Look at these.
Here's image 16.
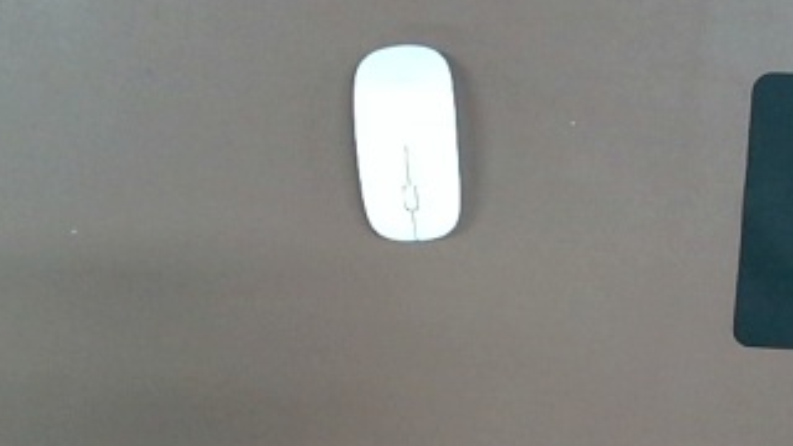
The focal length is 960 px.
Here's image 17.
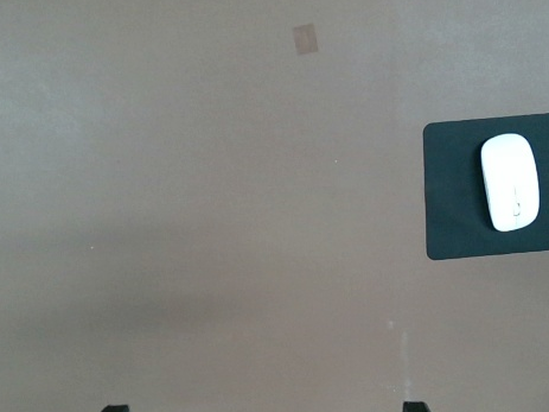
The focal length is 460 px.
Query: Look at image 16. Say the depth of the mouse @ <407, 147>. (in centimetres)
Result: 55.7 centimetres
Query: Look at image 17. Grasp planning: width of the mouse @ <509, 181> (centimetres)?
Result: 6.2 centimetres
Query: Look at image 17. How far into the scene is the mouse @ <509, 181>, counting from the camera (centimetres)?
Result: 51.8 centimetres
